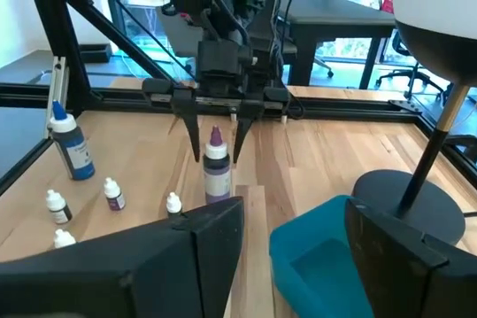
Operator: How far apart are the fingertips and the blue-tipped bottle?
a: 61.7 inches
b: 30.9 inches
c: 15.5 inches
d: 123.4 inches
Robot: c
